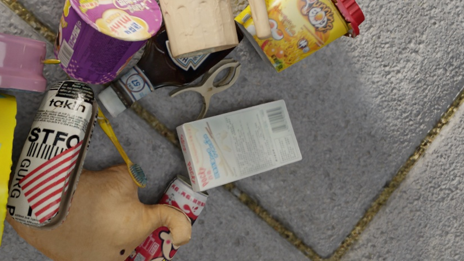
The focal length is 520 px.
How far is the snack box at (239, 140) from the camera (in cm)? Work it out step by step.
Edges: (185, 160), (292, 127)
True span ≈ 14.6 cm
Apparent span = sqrt((292 - 185)^2 + (160 - 127)^2) = 112 px
Depth = focal length * true span / apparent span = 520 * 14.6 / 112 = 67.8 cm
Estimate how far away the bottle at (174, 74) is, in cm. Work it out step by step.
Edges: (99, 101), (233, 47)
True span ≈ 18.3 cm
Apparent span = sqrt((233 - 99)^2 + (101 - 47)^2) = 144 px
Depth = focal length * true span / apparent span = 520 * 18.3 / 144 = 66.1 cm
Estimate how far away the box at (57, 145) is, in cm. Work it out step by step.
Edges: (77, 81), (29, 225)
True span ≈ 16.9 cm
Apparent span = sqrt((77 - 29)^2 + (225 - 81)^2) = 152 px
Depth = focal length * true span / apparent span = 520 * 16.9 / 152 = 57.8 cm
